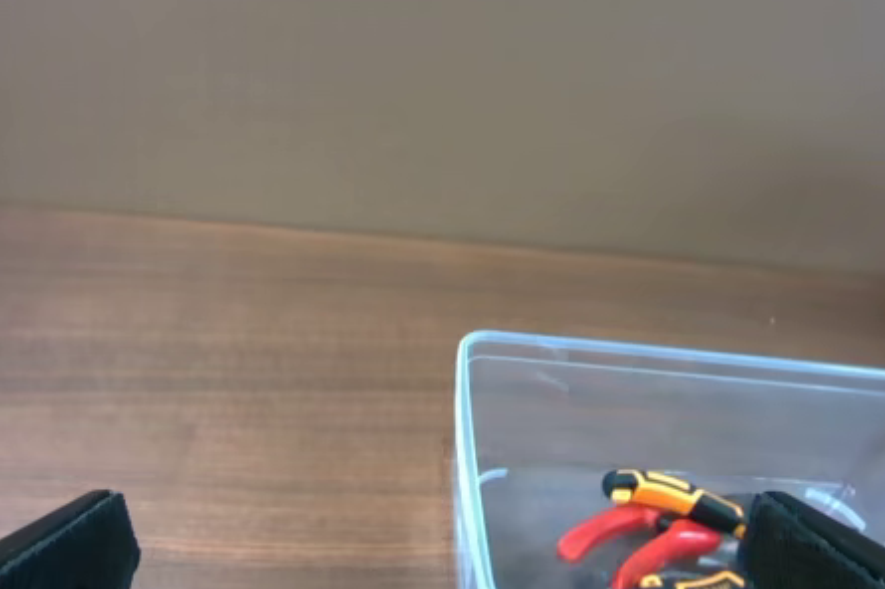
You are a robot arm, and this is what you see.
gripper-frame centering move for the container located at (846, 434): Right by 0.270 m, down by 0.202 m
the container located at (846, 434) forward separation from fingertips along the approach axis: 0.275 m
